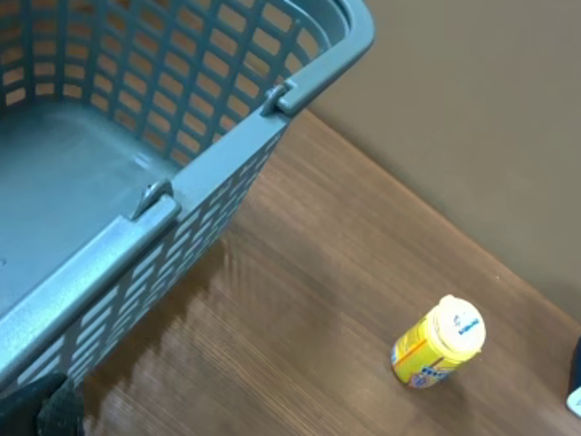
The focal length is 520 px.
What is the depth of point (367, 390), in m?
0.509
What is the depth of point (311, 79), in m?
0.292
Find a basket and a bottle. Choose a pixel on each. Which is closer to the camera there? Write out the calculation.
Basket: pixel (308, 71), depth: about 29.5 cm
Bottle: pixel (438, 346), depth: about 47.6 cm
Depths: 29.5 < 47.6
Closer to the camera: basket
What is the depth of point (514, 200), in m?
0.686
